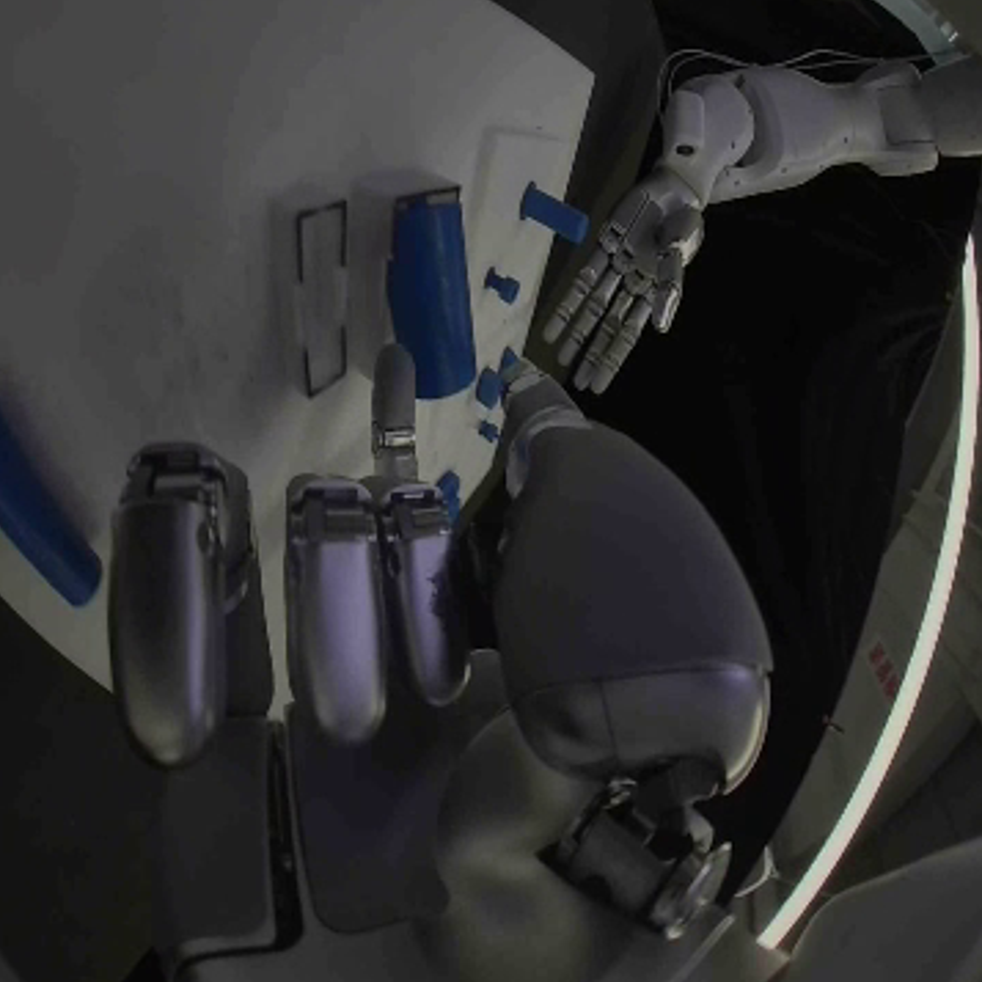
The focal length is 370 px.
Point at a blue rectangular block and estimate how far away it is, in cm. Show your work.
Position in the image: (435, 287)
Endpoints: (388, 298), (468, 292)
Size in the image = sqrt((468 - 388)**2 + (298 - 292)**2) = 80 px
Real size ~ 2.9 cm
Depth = focal length * real size / size in the image = 370 * 2.9 / 80 = 13.4 cm
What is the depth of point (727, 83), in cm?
25.9
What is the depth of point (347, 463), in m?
0.18
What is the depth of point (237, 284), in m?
0.09
